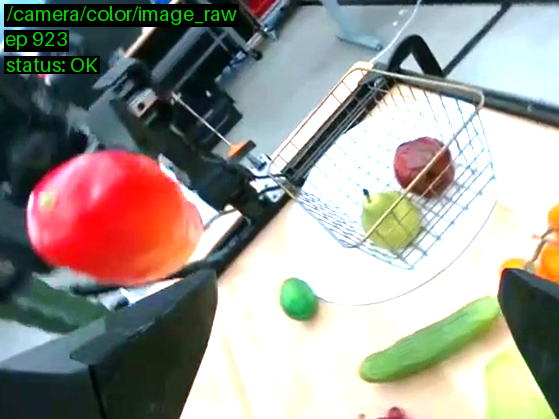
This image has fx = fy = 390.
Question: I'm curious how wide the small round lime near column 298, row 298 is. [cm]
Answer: 6.6

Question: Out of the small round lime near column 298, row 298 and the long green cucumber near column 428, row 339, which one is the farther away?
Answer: small round lime

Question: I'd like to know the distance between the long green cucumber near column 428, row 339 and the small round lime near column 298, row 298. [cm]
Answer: 20.2

